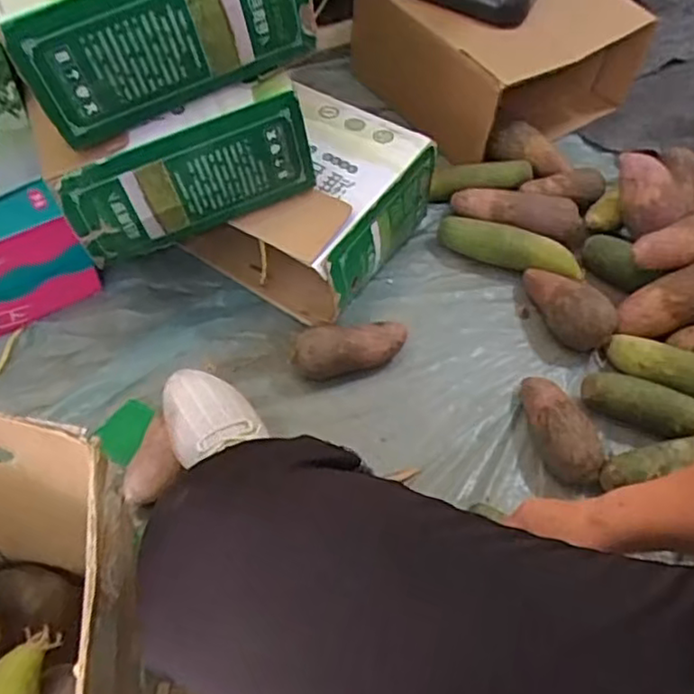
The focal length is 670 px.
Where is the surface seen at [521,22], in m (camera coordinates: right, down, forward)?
(0.265, -0.494, 1.016)

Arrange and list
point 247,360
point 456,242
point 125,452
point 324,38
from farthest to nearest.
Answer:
point 324,38 → point 456,242 → point 247,360 → point 125,452

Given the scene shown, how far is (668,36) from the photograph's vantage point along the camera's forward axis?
1.376 metres

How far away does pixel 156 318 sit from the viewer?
856mm

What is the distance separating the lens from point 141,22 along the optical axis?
0.585 m

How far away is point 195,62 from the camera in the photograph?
2.083ft

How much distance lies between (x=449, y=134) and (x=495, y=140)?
3.90 inches

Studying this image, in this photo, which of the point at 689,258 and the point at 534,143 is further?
the point at 534,143

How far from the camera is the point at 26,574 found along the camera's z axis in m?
0.493

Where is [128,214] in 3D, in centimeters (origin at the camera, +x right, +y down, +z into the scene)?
(-23.2, -14.1, 70.8)

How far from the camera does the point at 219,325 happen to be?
0.873m

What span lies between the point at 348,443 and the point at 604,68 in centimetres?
86.0

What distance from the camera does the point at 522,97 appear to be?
1.163 metres

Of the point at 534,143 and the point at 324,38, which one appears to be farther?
the point at 324,38

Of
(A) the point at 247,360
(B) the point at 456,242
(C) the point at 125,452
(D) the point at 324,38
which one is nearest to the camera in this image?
(C) the point at 125,452

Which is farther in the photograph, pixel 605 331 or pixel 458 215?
pixel 458 215

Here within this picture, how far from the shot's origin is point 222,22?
61.8 centimetres

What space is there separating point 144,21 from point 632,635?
0.589 meters

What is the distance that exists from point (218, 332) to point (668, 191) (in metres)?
0.642

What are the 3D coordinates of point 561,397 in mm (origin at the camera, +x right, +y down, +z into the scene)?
(250, 59, 776)

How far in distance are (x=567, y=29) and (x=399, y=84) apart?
27.1cm

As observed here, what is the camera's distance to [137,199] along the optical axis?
2.312 feet

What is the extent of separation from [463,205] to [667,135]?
1.565 ft
